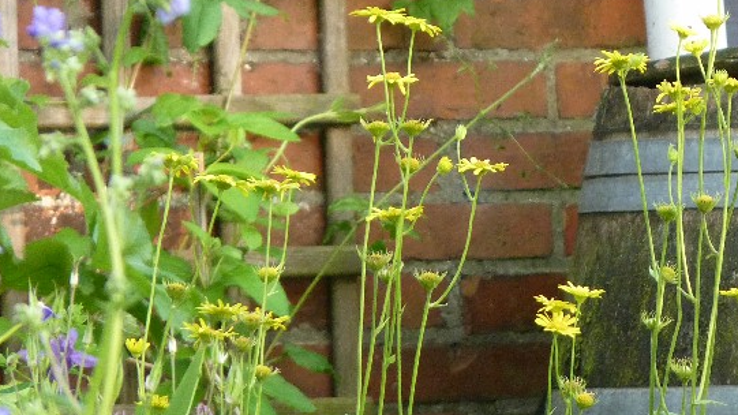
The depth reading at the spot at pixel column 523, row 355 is 2.9 meters.
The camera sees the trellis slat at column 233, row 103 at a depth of 2.8 meters.
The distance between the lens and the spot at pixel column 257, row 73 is 2.9 meters.
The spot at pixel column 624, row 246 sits 2.3 meters from the camera.
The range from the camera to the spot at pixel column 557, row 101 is 2.9 meters.
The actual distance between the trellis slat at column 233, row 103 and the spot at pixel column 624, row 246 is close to 0.7 meters.
